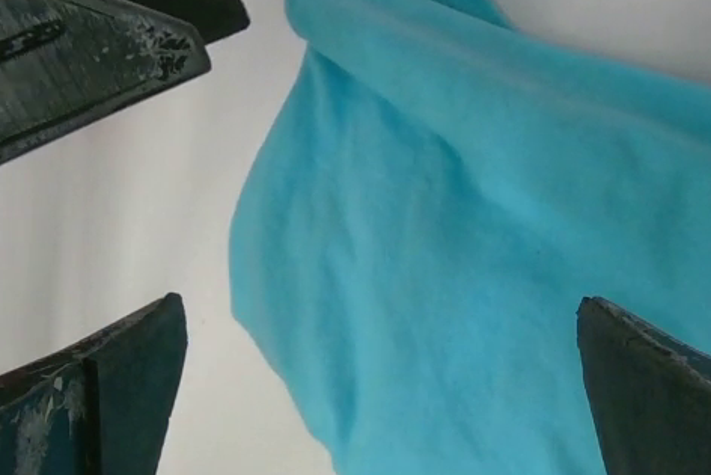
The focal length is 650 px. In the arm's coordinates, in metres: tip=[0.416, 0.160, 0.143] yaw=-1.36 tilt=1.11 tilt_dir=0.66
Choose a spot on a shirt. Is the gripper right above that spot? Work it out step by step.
Shirt: at (543, 249)
Where the gripper would land: (604, 295)
Error right in the image: about -0.014 m
Error up in the image: about 0.017 m
Image right, in the arm's axes = (cos(yaw), sin(yaw)) = (cos(-1.36), sin(-1.36)) = (0.209, -0.978)
Image up, in the arm's axes = (-sin(yaw), cos(yaw)) = (0.978, 0.209)
Move = error right * image right + error up * image up = -0.014 * (0.209, -0.978) + 0.017 * (0.978, 0.209) = (0.014, 0.017) m
Goal = tip + move = (0.416, 0.160) + (0.014, 0.017) = (0.430, 0.177) m
Length of the move = sqrt(0.014^2 + 0.017^2) = 0.022 m
Lined up (within 0.02 m)? 0.022 >= 0.02, so no
